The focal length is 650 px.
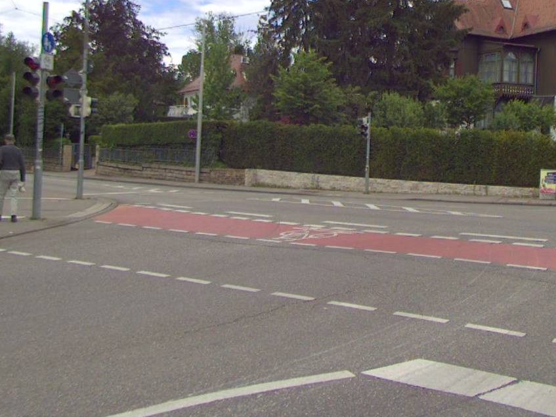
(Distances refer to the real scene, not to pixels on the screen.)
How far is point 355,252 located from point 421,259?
0.94 meters

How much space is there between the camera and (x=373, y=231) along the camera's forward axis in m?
11.3

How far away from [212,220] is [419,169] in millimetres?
17277

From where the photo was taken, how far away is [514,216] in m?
13.9

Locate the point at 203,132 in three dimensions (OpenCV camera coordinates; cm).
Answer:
(-404, -393, 3500)

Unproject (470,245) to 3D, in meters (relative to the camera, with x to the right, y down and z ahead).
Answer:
(2.89, 0.52, 9.64)

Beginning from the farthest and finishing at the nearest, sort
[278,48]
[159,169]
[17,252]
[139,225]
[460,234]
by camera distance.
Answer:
[278,48] > [159,169] > [139,225] > [460,234] > [17,252]

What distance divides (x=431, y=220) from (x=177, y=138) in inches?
1007

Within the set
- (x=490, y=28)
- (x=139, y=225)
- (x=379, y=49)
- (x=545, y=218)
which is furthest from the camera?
(x=490, y=28)

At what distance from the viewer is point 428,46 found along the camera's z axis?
41494 mm

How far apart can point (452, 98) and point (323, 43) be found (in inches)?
351

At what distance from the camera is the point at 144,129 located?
128 ft

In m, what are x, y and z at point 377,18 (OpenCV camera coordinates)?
(6.13, -11.20, 38.73)

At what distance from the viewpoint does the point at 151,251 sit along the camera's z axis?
9.54 m

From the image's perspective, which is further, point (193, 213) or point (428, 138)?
point (428, 138)

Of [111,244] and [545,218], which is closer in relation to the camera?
[111,244]

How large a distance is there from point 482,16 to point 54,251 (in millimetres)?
51871

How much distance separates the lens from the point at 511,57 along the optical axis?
166 ft

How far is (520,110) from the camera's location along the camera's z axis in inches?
1536

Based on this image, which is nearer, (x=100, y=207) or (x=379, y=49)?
(x=100, y=207)

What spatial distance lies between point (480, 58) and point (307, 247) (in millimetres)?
47759

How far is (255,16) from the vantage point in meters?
60.8

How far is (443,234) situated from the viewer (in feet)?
35.4
